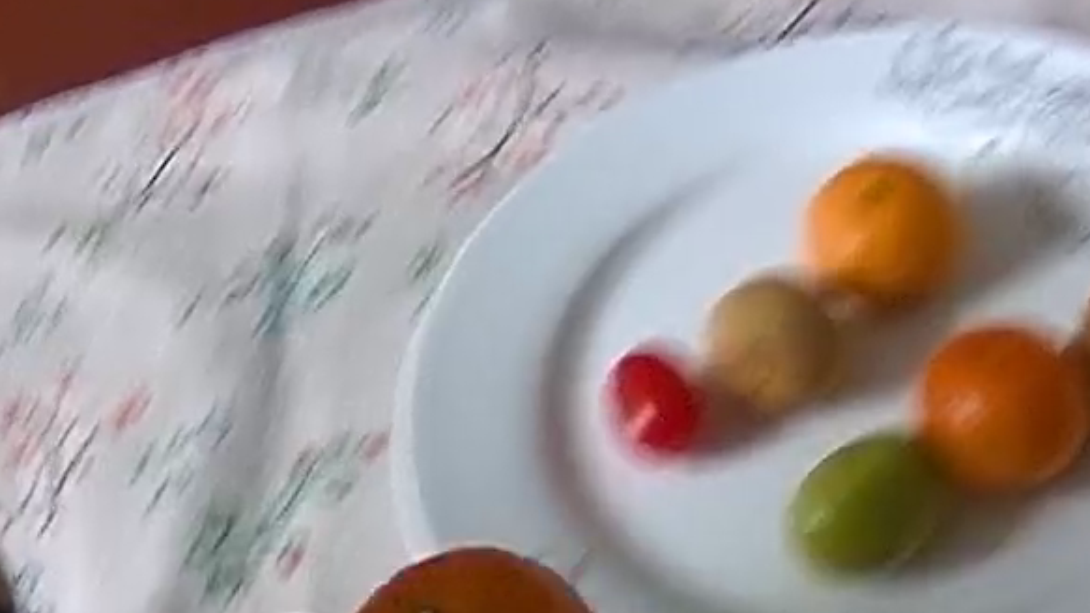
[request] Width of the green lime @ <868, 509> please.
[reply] The green lime @ <868, 509>: about 29 millimeters.
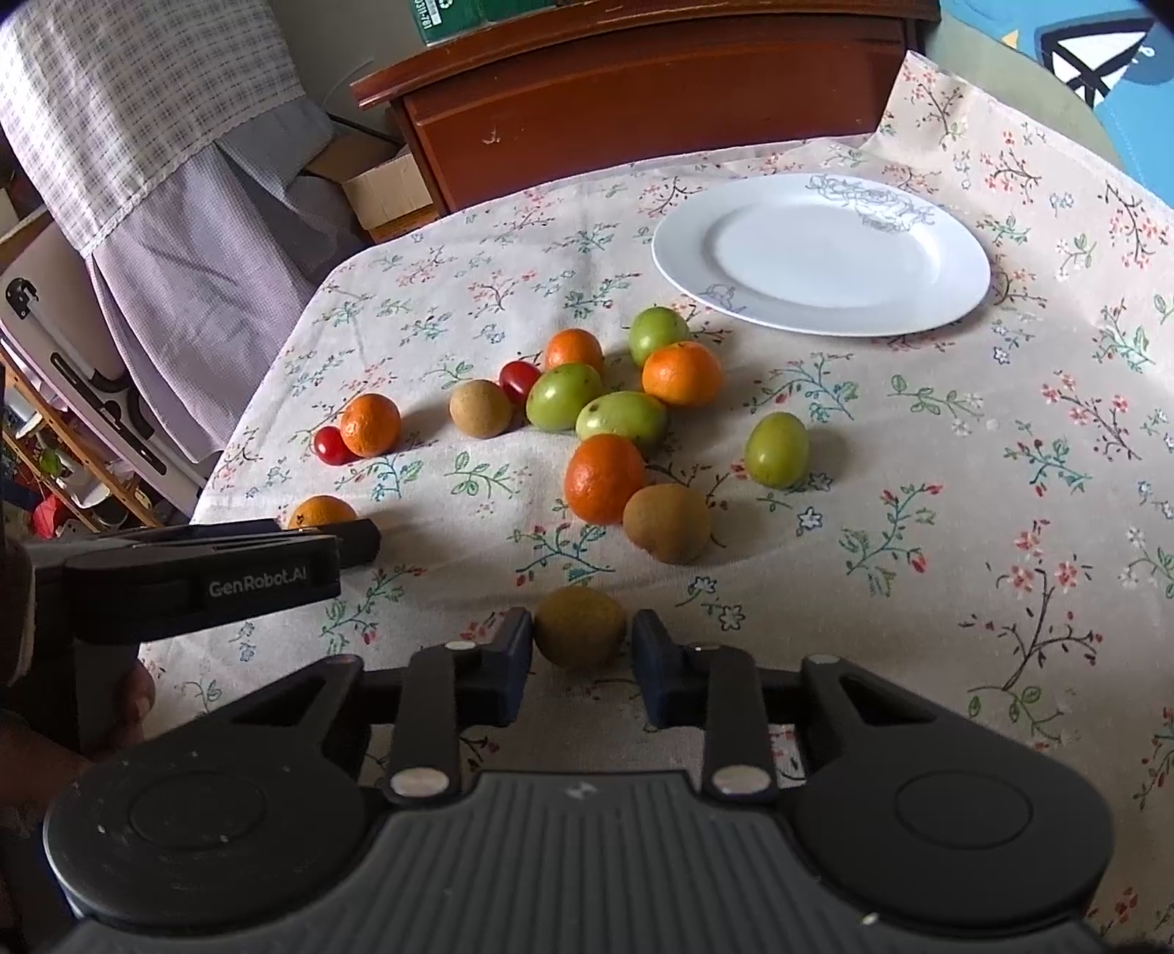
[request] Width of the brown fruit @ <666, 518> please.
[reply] The brown fruit @ <666, 518>: about 29 millimeters.
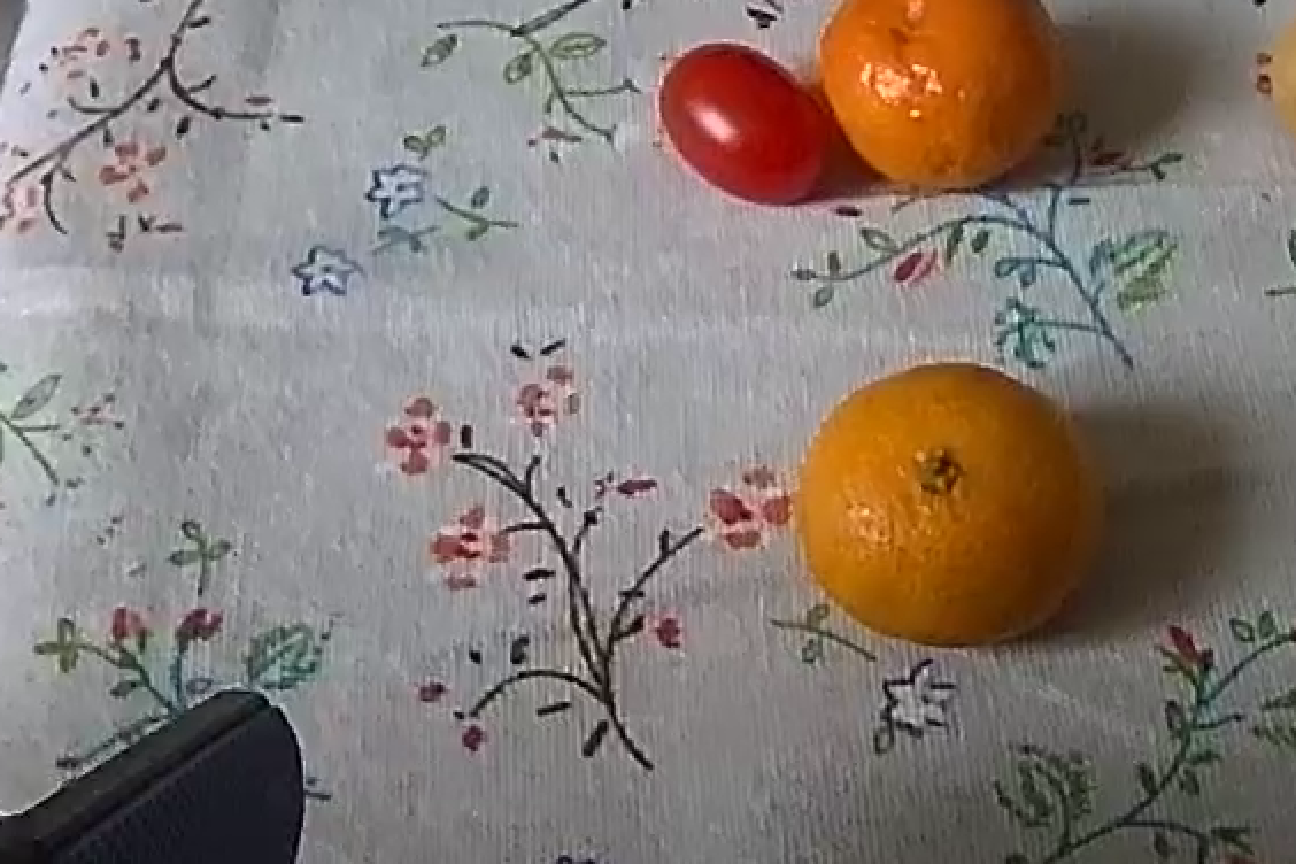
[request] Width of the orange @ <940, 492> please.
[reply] The orange @ <940, 492>: about 35 millimeters.
